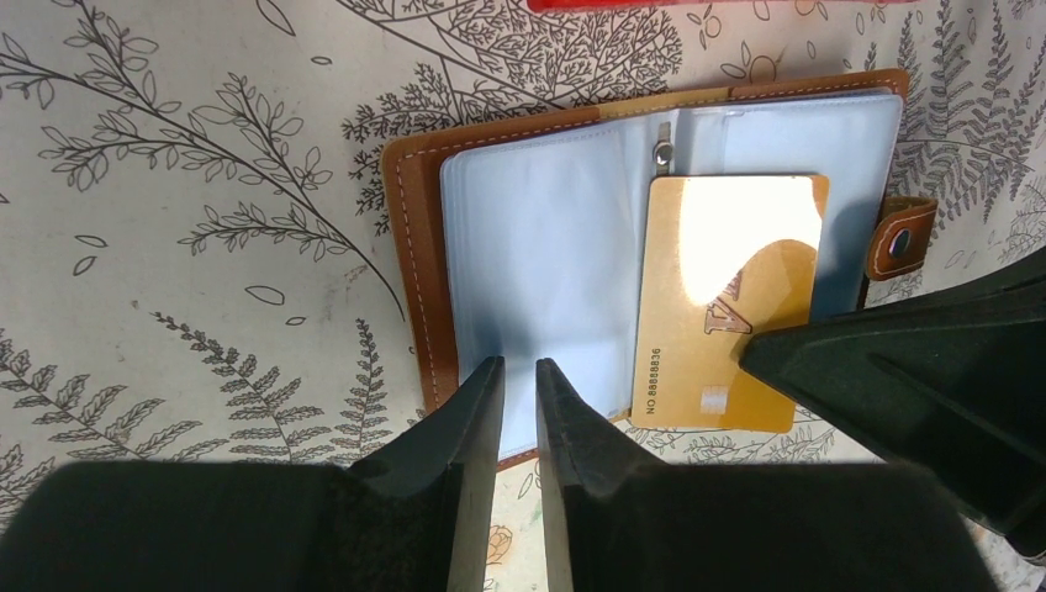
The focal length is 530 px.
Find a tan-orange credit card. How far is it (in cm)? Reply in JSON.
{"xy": [732, 225], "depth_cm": 15.6}
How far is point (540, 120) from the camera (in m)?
0.132
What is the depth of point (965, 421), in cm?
15.1
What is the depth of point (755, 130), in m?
0.146
